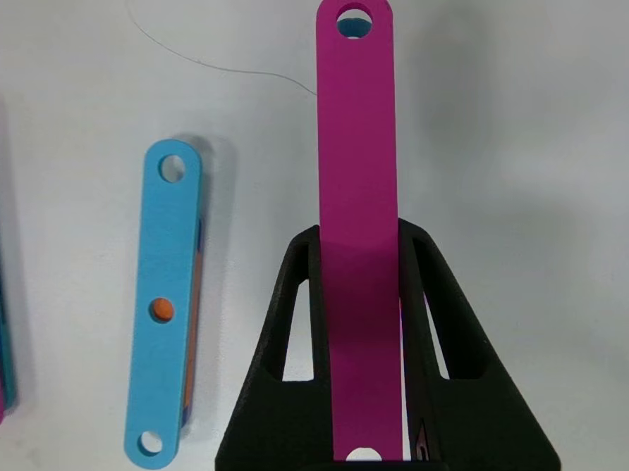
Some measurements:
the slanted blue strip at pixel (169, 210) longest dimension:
117 mm
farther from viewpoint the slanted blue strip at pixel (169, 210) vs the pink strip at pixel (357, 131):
the slanted blue strip
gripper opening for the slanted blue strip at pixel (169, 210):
20 mm
